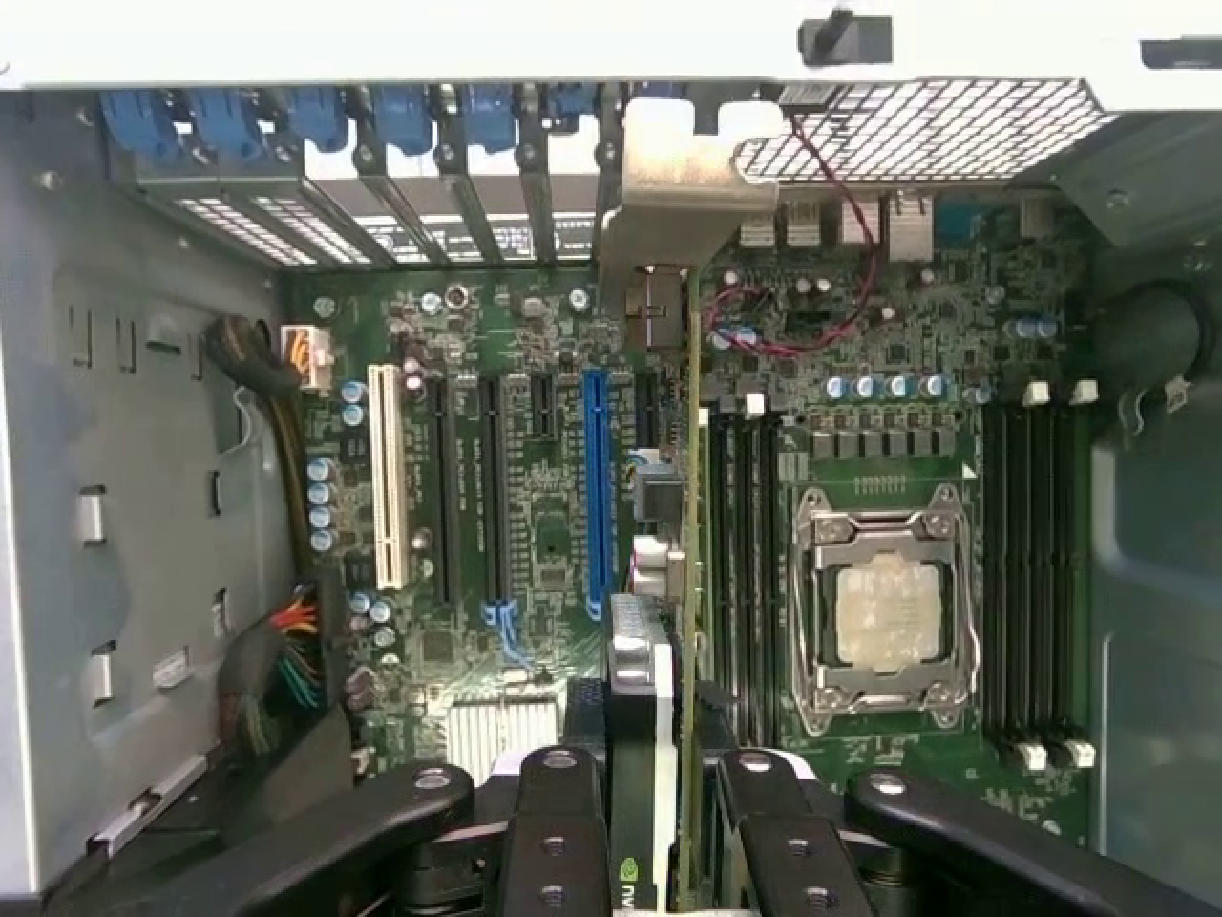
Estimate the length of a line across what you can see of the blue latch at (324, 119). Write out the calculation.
Physical size ≈ 1.3 cm
Edge pixels: (289, 119), (346, 119)
Size in the image = 346 - 289 = 57 px
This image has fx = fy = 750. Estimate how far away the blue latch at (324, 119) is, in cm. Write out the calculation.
Distance from the camera = focal length × physical size / size in the image = 750 × 1.3 / 57 = 17.1 cm
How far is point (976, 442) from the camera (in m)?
0.31
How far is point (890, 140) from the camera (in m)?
0.23
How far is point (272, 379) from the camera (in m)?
0.24
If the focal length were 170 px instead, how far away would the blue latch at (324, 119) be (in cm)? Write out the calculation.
Distance from the camera = focal length × physical size / size in the image = 170 × 1.3 / 57 = 3.9 cm
